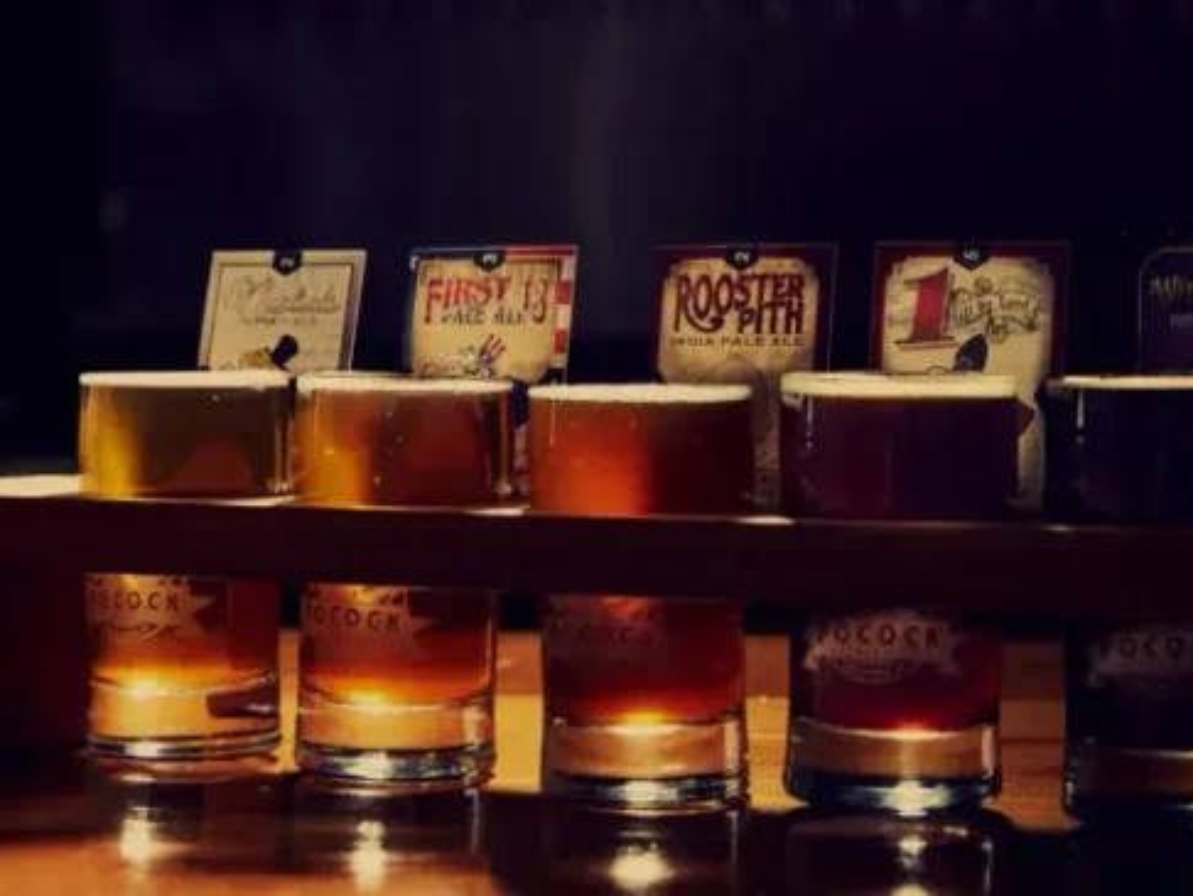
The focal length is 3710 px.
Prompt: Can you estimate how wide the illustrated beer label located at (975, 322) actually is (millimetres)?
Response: 55 mm.

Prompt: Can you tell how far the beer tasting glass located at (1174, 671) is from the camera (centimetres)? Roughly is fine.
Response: 89 cm.

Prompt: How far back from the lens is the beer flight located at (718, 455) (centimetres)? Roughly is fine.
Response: 92 cm.

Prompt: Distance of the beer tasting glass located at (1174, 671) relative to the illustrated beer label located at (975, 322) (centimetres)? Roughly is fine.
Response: 11 cm.

